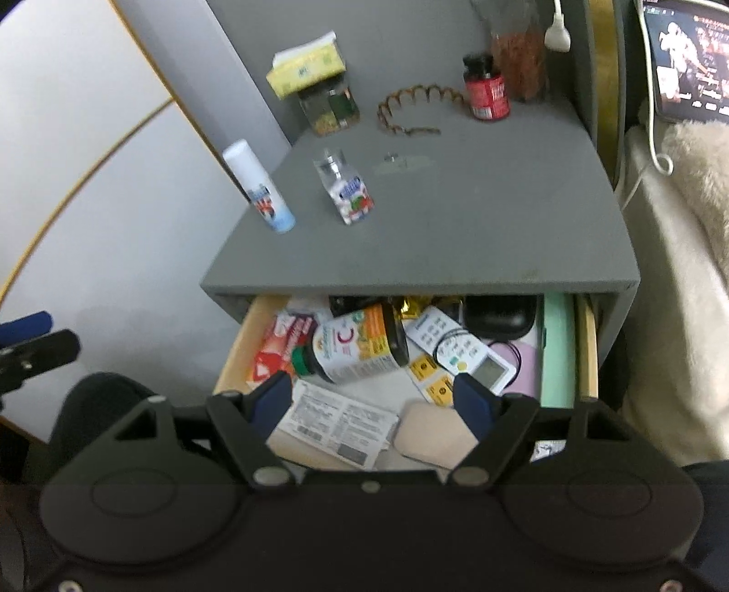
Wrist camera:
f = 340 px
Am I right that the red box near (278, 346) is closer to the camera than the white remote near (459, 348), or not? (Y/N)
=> N
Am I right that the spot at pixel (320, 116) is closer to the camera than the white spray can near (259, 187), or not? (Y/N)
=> N
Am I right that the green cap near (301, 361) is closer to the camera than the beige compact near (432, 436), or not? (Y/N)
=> N
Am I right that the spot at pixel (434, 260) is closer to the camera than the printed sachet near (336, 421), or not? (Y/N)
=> Y
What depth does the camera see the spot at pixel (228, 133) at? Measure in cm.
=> 58cm or so.
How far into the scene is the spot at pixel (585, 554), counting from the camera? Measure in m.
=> It's 0.03m away.
